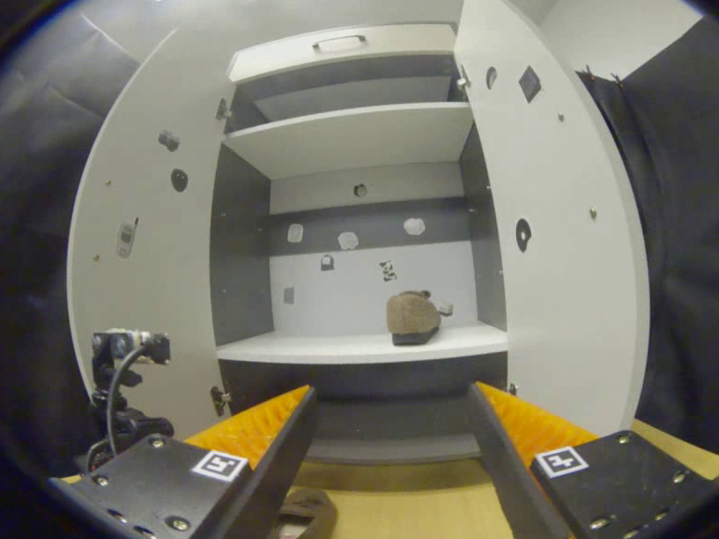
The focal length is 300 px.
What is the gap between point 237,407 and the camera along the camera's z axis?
17.85 inches

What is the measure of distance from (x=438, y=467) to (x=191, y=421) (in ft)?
1.45

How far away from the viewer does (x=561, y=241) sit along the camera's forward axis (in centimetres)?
21.3

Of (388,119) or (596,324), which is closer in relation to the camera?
(596,324)

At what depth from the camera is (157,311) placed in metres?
0.32

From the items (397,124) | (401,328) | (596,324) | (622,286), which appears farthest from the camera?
(397,124)

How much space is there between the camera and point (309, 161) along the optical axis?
652mm

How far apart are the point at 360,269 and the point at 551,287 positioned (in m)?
0.49

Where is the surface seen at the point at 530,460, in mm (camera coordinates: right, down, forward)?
(53, 71, 65)

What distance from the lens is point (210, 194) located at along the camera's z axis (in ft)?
1.52

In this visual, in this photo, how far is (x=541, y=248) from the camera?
0.26m

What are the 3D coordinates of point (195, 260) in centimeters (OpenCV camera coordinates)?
(-26.1, -1.5, 41.9)

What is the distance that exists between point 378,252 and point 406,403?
0.40 m

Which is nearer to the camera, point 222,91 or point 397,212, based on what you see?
point 222,91

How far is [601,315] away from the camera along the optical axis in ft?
0.52

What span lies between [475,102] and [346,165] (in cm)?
37.8

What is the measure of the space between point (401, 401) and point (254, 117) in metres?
0.83

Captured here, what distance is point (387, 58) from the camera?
46.3 centimetres

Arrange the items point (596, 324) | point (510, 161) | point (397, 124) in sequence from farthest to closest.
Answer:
point (397, 124) → point (510, 161) → point (596, 324)

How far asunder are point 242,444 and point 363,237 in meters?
0.63

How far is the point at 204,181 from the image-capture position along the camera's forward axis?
1.446 feet

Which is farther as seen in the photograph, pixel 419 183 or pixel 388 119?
pixel 419 183

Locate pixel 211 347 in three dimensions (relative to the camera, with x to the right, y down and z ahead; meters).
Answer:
(-0.246, 0.144, 0.432)
